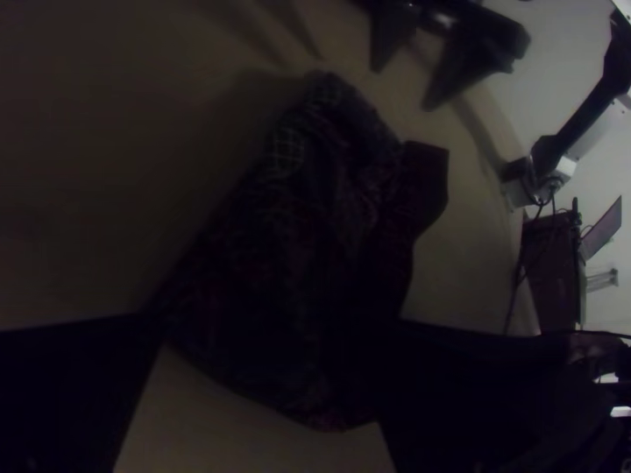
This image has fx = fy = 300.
need distance the point at (247,67) to the shirt at (293,254)
Roughly is fine. Write numbers in words.
=> One hundred sixty-seven millimetres
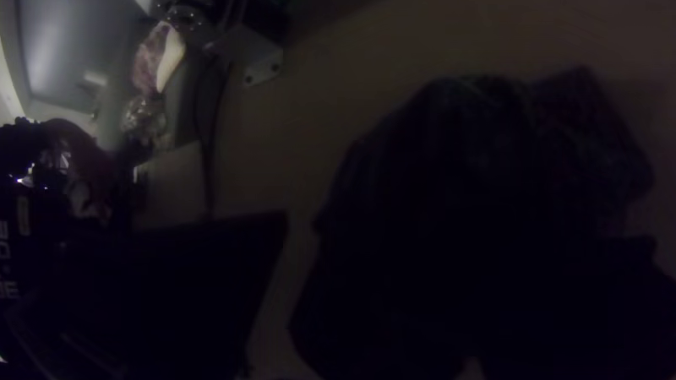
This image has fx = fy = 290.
need distance the point at (444,78) to the point at (398,15)
Roughly is fine. Write numbers in words.
=> Sixty-five millimetres
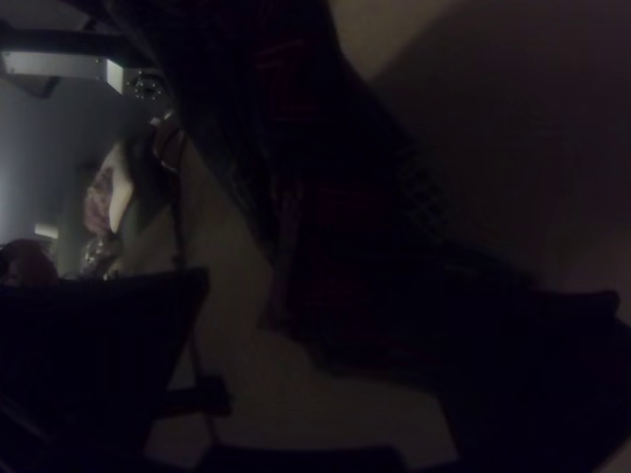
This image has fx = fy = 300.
need distance the point at (174,249) to the point at (227,231)
Roughly is fine. Write numbers in words.
=> One hundred ten millimetres
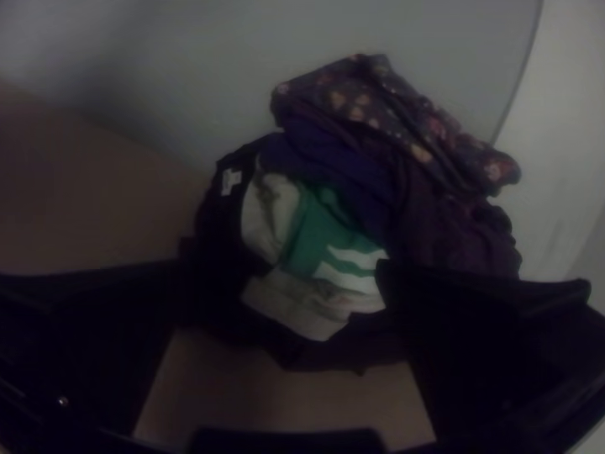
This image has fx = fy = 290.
need distance the point at (491,18) to the point at (307,326)
Roughly is fine. Write numbers in words.
=> Eight hundred fifty-six millimetres
